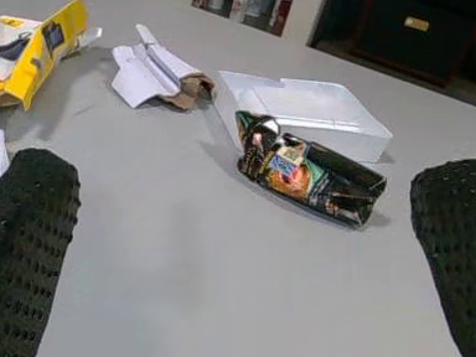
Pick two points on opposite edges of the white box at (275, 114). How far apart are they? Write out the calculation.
Physical span ≈ 15.5 cm
Endpoints: (216, 108), (384, 126)
Apparent span = √((384 - 216)² + (126 - 108)²) = 169 px
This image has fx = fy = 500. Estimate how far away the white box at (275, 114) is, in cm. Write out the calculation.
Depth = focal length × physical span / apparent span = 500 × 15.5 / 169 = 45.9 cm
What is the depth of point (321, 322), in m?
0.27
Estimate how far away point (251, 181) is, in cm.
37.9
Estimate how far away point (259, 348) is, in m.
0.25
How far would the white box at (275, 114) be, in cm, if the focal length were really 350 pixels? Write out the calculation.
Depth = focal length × physical span / apparent span = 350 × 15.5 / 169 = 32.1 cm
